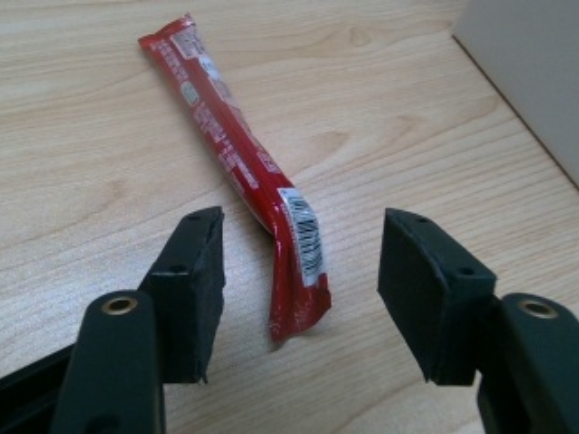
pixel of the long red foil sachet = 246,163
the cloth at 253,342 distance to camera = cloth not visible
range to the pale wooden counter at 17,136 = 14.5 centimeters
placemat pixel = placemat not found
